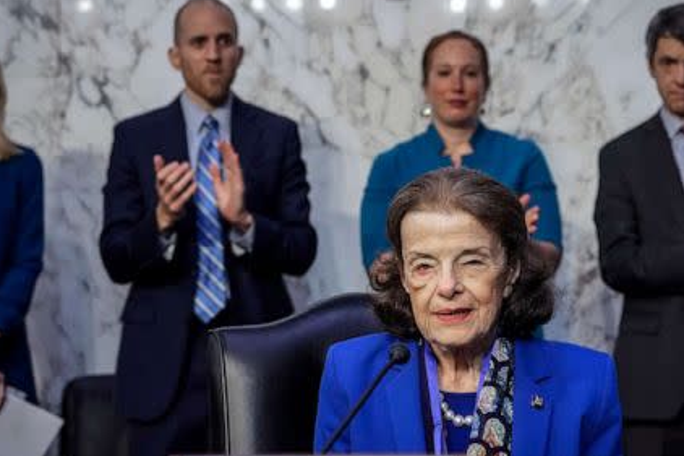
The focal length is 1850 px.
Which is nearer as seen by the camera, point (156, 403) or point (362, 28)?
point (156, 403)

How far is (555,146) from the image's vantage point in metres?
6.74

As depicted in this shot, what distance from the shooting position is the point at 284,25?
6790mm

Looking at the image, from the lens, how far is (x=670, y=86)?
217 inches

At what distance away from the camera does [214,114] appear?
562 cm

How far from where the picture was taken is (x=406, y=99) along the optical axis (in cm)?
679

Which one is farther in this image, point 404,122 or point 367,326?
point 404,122

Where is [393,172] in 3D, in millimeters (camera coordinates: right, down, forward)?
(155, -168, 5627)

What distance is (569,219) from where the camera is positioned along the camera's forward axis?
674 cm

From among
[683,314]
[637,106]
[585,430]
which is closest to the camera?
[585,430]

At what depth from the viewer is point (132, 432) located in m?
5.38

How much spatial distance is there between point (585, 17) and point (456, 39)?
46.1 inches

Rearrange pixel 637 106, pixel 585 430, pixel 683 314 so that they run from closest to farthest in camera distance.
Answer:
pixel 585 430
pixel 683 314
pixel 637 106

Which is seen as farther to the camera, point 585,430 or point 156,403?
point 156,403

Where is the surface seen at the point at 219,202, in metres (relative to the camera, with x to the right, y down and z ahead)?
(-0.34, -0.07, 5.20)

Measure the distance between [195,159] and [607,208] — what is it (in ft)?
4.05

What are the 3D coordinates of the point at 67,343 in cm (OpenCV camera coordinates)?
(-101, 42, 683)

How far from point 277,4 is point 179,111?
1.30 m

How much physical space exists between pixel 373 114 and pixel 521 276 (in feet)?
11.3

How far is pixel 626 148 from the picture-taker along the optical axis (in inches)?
217

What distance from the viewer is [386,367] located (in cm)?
287

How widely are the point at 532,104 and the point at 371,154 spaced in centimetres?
62

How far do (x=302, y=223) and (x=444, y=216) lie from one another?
2165mm
